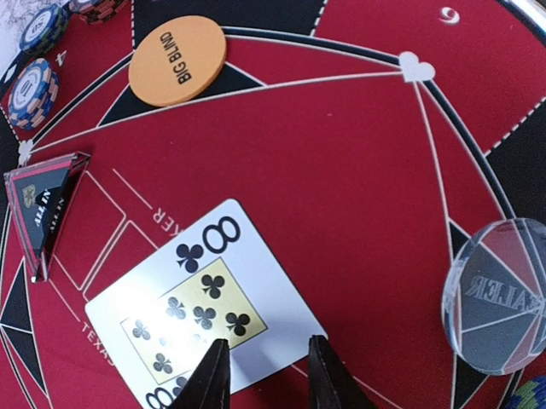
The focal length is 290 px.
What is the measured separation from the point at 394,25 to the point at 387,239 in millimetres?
94

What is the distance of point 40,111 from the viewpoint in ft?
0.418

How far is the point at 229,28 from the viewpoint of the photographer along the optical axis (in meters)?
0.119

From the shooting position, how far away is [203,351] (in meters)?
0.101

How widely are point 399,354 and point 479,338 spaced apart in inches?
1.24

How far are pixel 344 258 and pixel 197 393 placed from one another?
2.52 inches

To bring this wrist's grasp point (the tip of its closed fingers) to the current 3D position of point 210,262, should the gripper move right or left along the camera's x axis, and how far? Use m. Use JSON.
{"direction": "left", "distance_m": 0.022}

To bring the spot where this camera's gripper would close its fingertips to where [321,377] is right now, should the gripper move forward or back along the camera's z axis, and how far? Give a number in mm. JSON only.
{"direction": "back", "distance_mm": 20}

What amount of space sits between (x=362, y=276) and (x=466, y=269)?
38 millimetres

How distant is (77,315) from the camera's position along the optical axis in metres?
0.113

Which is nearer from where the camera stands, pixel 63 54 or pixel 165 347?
pixel 165 347

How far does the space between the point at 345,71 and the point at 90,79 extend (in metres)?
0.129

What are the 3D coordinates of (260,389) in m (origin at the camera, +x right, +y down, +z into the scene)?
(-0.002, 0.071, 0.096)

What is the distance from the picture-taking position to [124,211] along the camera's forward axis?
0.115m

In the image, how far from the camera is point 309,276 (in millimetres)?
99

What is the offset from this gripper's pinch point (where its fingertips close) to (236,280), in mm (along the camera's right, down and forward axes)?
(-12, -24, 10)

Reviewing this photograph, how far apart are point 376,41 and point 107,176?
13.2 cm

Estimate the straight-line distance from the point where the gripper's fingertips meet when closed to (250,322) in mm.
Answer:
13

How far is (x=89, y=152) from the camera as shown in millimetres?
123

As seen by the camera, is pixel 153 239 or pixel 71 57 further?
pixel 71 57

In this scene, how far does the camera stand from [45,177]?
119 millimetres

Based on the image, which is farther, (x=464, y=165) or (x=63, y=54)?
(x=63, y=54)

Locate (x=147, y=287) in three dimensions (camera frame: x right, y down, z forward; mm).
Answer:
(-48, 34, 108)

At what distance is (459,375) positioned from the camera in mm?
84

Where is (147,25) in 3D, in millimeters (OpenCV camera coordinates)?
(-63, -93, 128)
